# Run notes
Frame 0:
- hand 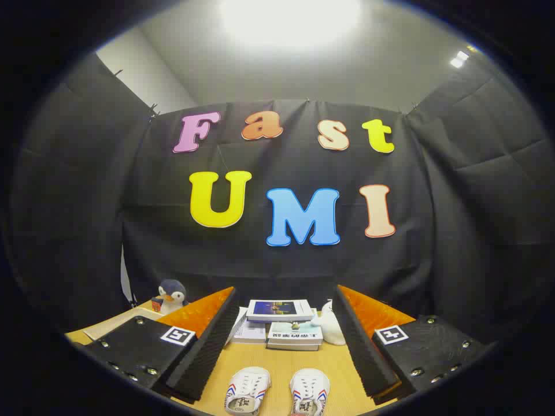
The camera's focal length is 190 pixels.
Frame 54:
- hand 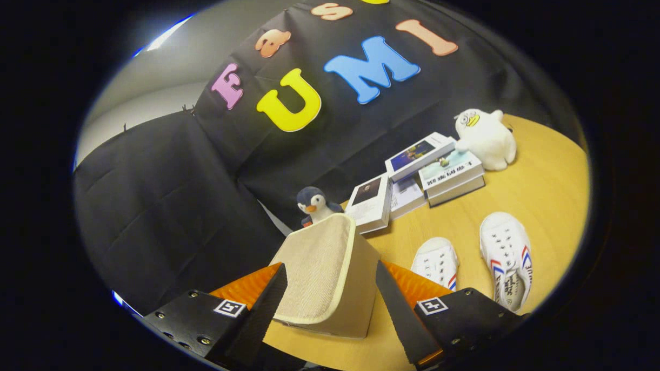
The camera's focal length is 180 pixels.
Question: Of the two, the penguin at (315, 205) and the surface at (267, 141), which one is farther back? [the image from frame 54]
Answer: The surface at (267, 141).

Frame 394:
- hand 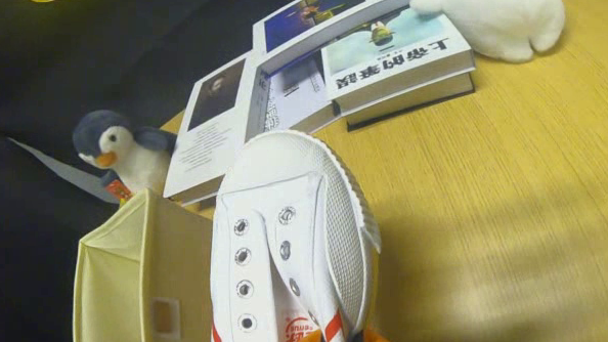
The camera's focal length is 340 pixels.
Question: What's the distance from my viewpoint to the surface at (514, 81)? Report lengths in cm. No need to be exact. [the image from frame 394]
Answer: ~32 centimeters.

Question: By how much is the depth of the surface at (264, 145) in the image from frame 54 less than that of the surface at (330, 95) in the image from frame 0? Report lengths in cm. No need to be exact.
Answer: 106 centimeters.

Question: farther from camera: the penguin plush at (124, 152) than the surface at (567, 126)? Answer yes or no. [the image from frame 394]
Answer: Yes.

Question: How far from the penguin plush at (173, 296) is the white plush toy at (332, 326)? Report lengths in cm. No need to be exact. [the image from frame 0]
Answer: ~53 centimeters.

